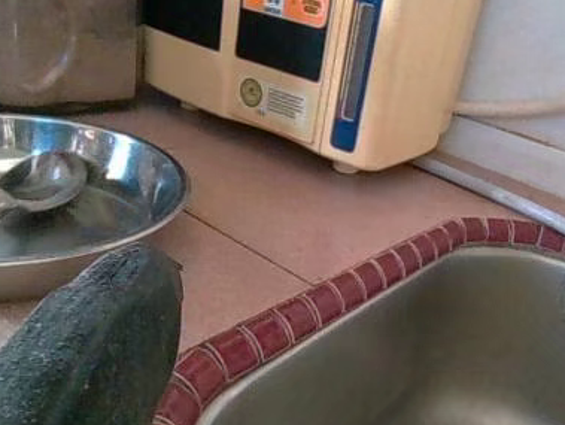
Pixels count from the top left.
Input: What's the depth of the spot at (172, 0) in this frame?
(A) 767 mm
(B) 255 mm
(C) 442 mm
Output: C
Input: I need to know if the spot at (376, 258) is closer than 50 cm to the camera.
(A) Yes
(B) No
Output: A
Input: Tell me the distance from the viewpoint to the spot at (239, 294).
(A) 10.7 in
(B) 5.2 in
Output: A
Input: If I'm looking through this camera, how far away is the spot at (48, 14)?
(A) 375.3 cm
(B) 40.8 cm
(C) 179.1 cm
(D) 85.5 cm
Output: B
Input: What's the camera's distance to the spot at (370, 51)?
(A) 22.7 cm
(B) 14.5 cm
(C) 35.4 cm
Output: C
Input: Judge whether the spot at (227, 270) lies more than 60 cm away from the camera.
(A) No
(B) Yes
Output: A
